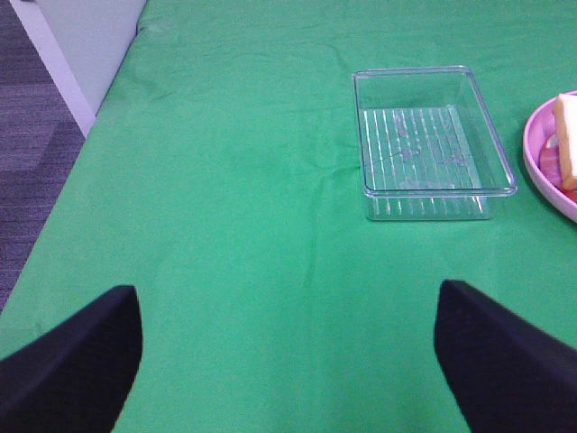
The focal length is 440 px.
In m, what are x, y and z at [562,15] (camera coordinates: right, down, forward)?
(0.406, -0.267, 0.661)

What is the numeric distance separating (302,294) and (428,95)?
0.971ft

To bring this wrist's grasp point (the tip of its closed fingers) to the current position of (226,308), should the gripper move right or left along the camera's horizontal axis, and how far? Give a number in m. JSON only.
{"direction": "left", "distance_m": 0.052}

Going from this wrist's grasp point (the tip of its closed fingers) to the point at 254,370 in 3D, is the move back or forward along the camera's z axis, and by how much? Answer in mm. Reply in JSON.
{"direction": "forward", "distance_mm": 231}

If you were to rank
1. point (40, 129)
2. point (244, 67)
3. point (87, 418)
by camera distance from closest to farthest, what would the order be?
point (87, 418) → point (244, 67) → point (40, 129)

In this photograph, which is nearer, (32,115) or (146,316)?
(146,316)

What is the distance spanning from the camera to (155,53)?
25.86 inches

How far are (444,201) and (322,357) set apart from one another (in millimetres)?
181

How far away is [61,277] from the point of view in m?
0.418

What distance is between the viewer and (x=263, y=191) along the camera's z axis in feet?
1.549

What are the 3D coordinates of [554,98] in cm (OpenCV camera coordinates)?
(29.4, -10.7, 49.2)

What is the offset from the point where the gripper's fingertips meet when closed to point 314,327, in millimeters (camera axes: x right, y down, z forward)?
(23, 77, 251)

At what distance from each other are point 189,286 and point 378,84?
315mm

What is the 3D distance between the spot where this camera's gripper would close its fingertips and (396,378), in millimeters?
260

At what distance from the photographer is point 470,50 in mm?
617

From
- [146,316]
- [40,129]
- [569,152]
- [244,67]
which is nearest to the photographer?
[146,316]

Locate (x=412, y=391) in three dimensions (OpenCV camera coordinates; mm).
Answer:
(94, 146, 336)

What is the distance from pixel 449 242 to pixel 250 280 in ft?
0.619

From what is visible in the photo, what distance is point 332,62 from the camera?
61.7cm

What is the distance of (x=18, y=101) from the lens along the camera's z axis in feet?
6.310

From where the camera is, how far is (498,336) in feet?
0.297

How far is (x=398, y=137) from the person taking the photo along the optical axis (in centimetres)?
51.1

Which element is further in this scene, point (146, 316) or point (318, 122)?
point (318, 122)

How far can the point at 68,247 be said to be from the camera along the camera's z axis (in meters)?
0.439

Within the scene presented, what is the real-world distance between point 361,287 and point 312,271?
0.045 meters

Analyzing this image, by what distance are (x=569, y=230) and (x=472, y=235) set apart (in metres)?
0.088

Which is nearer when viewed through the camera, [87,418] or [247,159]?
[87,418]
